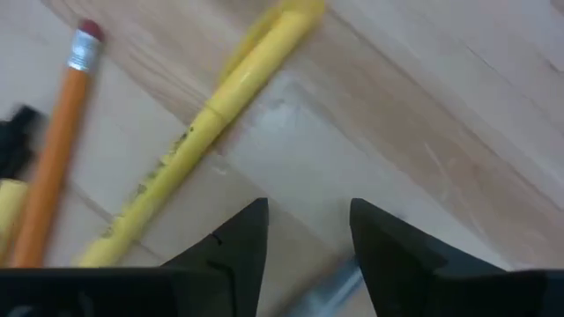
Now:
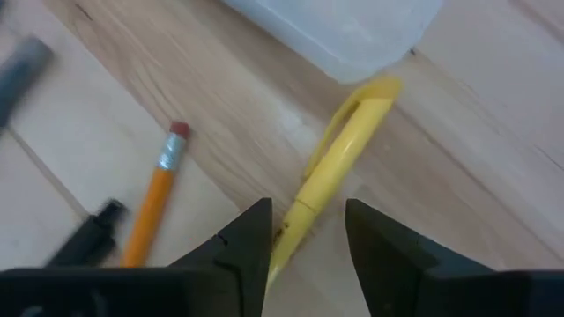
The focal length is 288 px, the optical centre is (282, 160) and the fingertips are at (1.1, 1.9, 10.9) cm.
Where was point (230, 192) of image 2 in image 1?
[157, 94]
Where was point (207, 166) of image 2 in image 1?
[128, 68]
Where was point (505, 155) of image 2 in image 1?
[432, 44]
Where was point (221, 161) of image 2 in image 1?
[143, 62]
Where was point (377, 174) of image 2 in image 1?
[307, 71]
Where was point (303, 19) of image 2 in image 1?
out of view
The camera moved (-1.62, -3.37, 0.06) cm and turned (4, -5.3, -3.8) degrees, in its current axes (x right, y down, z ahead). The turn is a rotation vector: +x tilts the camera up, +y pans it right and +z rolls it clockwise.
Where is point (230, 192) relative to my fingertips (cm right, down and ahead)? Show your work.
Match in image 1: (157, 94)
Lens distortion: small
Corrected for the turn = (157, 94) rotated by (-4, 5.3, 3.8) degrees = (193, 110)
Shift in y = 110 - 192 = -82 px
Pixels from centre = 110 - 160 = -50 px
Depth = (focal length · move down - pixels from centre · move ahead) / shift = (288 · (-3.37) - (-50) · 0.06) / (-82) = (-970.56 - (-3)) / (-82) = -967.56 / (-82) = 11.8 cm
Right of the camera = (x - centre x) · depth / focal length = (230 - 282) · 11.8 / 288 = -2.1 cm
Down from the camera = (y - centre y) · depth / focal length = (192 - 160) · 11.8 / 288 = 1.3 cm
From the fingertips = (right, down, depth) - fingertips = (-2.1, 1.3, 11.8) - (1.1, 1.9, 10.9) = (-3.2, -0.6, 0.9) cm
Between the fingers? maybe
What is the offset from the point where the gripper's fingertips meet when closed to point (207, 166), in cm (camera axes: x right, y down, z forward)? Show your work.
Match in image 1: (128, 68)
Lens distortion: small
Corrected for the turn = (128, 68) rotated by (-4, 5.3, 3.8) degrees = (169, 85)
Shift in y = 85 - 166 = -81 px
Pixels from centre = 85 - 160 = -75 px
Depth = (focal length · move down - pixels from centre · move ahead) / shift = (288 · (-3.37) - (-75) · 0.06) / (-81) = (-970.56 - (-4.5)) / (-81) = -966.06 / (-81) = 11.9 cm
Right of the camera = (x - centre x) · depth / focal length = (207 - 282) · 11.9 / 288 = -3.1 cm
Down from the camera = (y - centre y) · depth / focal length = (166 - 160) · 11.9 / 288 = 0.2 cm
From the fingertips = (right, down, depth) - fingertips = (-3.1, 0.2, 11.9) - (1.1, 1.9, 10.9) = (-4.2, -1.7, 1.0) cm
Between the fingers? maybe
